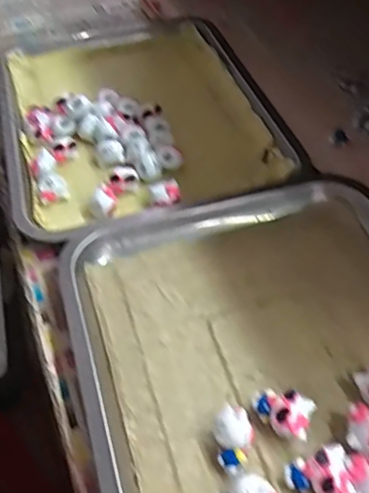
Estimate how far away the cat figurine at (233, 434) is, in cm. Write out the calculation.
Edge pixels: (240, 406), (223, 471)
True size ≈ 3.9 cm
Size in pixels = √((240 - 223)² + (471 - 406)²) = 67 px
Focal length ≈ 540 px
Distance = focal length × true size / size in pixels = 540 × 3.9 / 67 = 31.4 cm
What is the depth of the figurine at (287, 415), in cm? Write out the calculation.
Edge pixels: (252, 408), (316, 408)
True size ≈ 3.9 cm
Size in pixels = 316 - 252 = 64 px
Distance = focal length × true size / size in pixels = 540 × 3.9 / 64 = 32.9 cm
